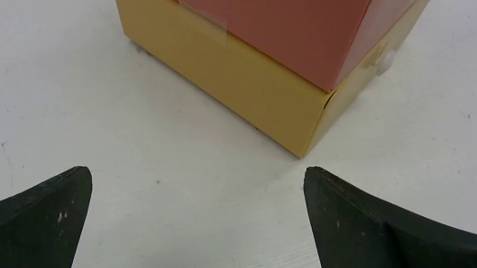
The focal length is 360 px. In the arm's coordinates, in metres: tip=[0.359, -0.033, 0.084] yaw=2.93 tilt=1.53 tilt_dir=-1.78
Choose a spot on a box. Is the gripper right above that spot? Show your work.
Box: at (292, 110)
Spot straight below the gripper: (201, 251)
Offset right in the picture ~ 0.059 m
Offset up in the picture ~ 0.076 m
Picture right, in the arm's axes = (cos(yaw), sin(yaw)) = (cos(2.93), sin(2.93)) = (-0.978, 0.210)
Picture up, in the arm's axes = (-sin(yaw), cos(yaw)) = (-0.210, -0.978)
Move = offset right * picture right + offset up * picture up = 0.059 * (-0.978, 0.210) + 0.076 * (-0.210, -0.978) = (-0.074, -0.062) m
Target = tip + move = (0.359, -0.033) + (-0.074, -0.062) = (0.285, -0.095) m
Distance to move = sqrt((-0.074)**2 + (-0.062)**2) = 0.097 m
Lined up (within 0.02 m)? 0.097 >= 0.02, so no
